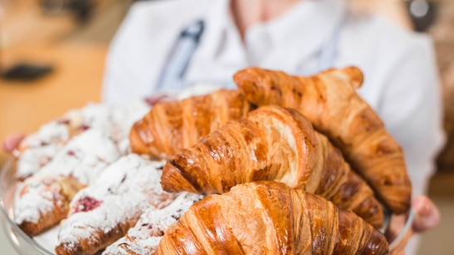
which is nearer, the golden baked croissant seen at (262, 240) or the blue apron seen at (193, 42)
The golden baked croissant.
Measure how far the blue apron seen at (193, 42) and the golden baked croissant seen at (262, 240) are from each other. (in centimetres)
~42.6 cm.
